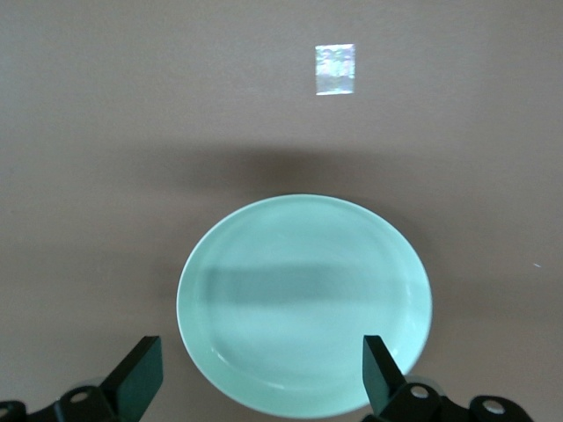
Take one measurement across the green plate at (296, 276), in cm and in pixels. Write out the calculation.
Real size: about 18.2 cm
Opposite edges: (209, 379), (397, 231)
Size in pixels = sqrt((397 - 209)^2 + (379 - 231)^2) = 239 px
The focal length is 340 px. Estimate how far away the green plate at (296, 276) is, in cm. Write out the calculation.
Distance from the camera = focal length * real size / size in pixels = 340 * 18.2 / 239 = 25.9 cm
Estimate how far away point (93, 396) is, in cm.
10.3
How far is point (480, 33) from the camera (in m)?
0.211
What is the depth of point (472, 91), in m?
0.221
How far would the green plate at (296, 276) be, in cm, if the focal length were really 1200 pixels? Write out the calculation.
Distance from the camera = focal length * real size / size in pixels = 1200 * 18.2 / 239 = 91.4 cm
